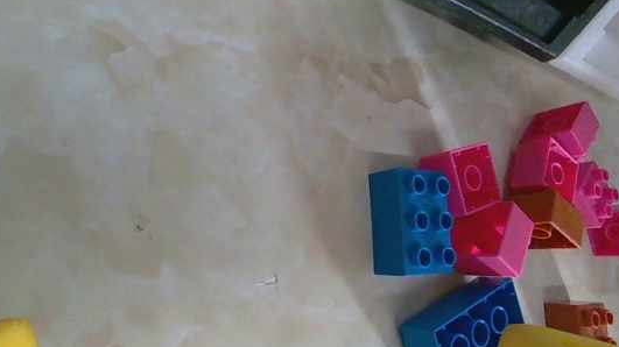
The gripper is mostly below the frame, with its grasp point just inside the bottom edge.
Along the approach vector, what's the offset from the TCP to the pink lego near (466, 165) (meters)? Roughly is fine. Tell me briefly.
0.14 metres in the pointing direction.

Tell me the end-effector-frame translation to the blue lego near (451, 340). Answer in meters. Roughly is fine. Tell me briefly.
Shift 0.08 metres right, 0.08 metres down and 0.08 metres forward.

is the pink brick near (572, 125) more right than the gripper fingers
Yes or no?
Yes

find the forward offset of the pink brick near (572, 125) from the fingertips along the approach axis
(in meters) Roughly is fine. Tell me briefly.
About 0.18 metres.

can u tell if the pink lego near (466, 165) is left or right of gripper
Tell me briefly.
Confirmed: right.

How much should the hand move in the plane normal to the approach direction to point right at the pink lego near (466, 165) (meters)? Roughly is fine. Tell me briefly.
You'd move 0.10 metres right and 0.02 metres down.

